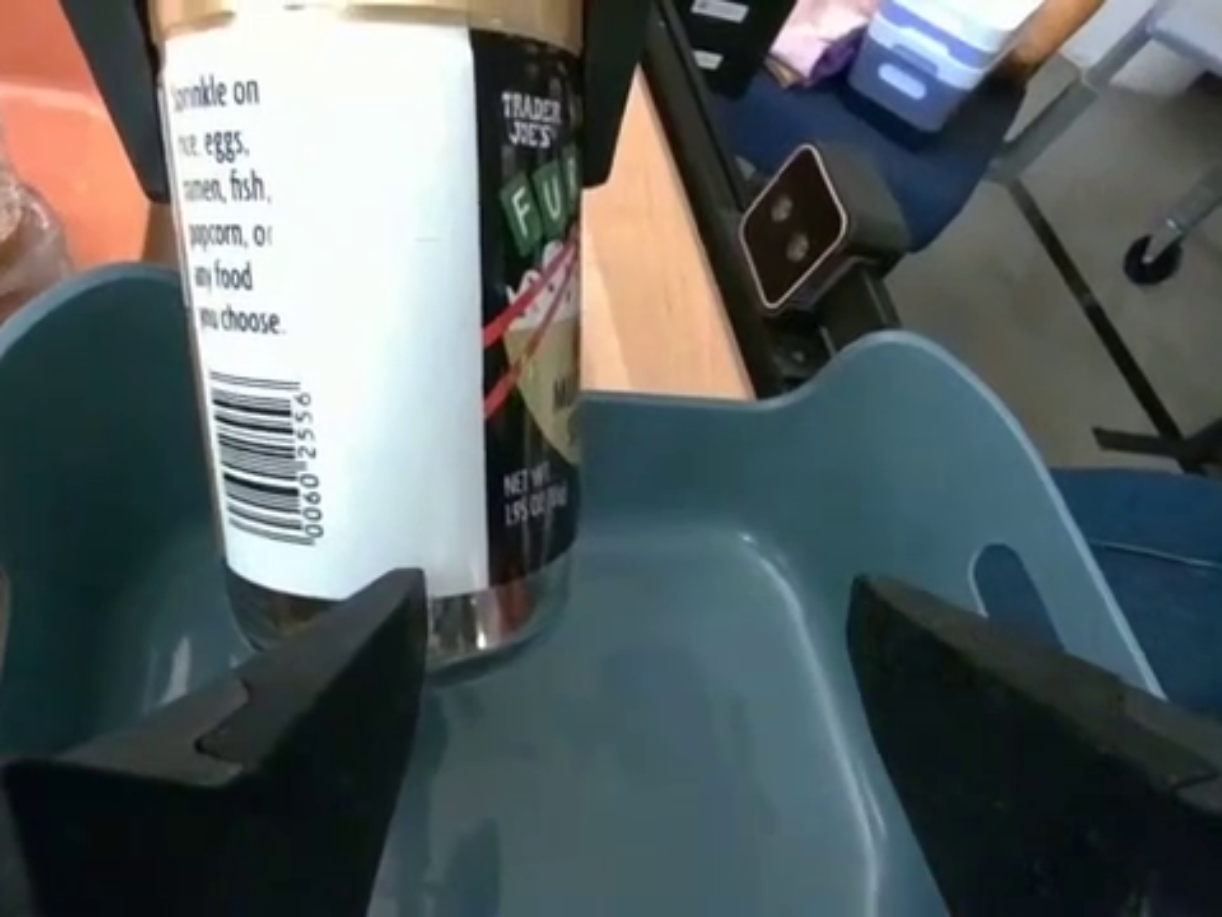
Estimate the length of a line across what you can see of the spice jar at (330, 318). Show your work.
Real span ≈ 5.1 cm
Opposite edges: (189, 318), (576, 318)
Apparent span = 576 - 189 = 387 px
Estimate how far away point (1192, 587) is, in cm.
52.3
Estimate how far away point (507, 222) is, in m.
0.098
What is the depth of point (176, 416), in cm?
16.1
